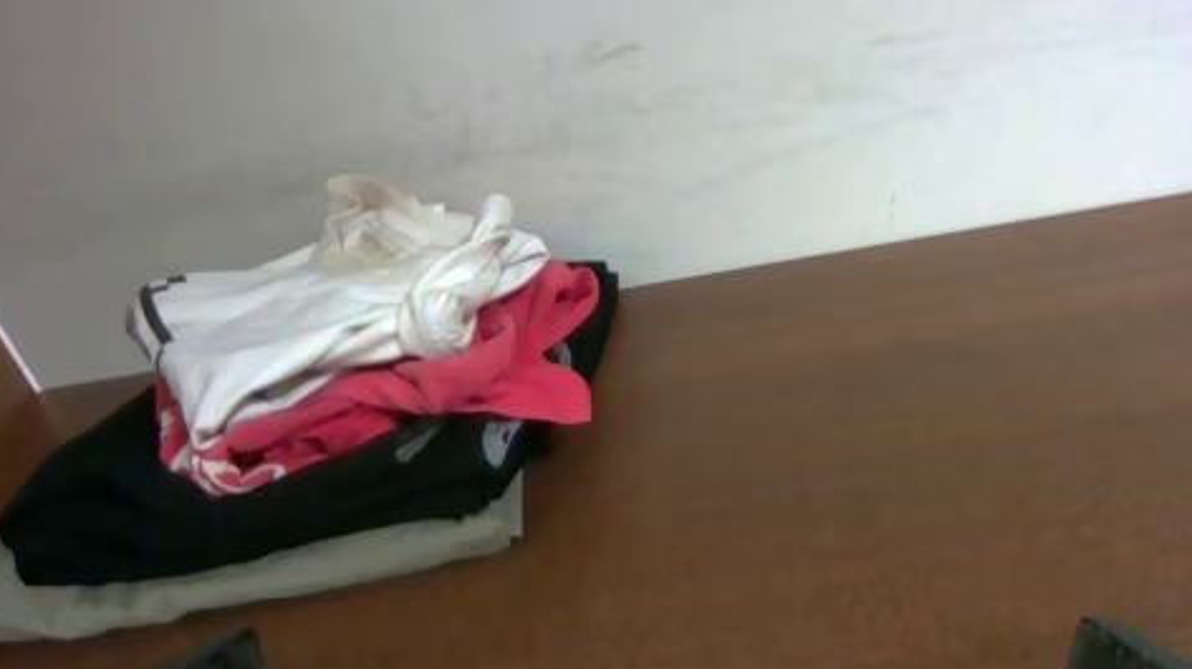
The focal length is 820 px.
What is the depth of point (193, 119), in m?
0.57
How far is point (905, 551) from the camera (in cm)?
34.5
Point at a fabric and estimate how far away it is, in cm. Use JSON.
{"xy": [248, 334], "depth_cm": 39.5}
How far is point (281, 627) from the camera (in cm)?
37.0
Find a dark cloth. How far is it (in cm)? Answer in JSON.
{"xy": [107, 521], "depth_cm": 37.9}
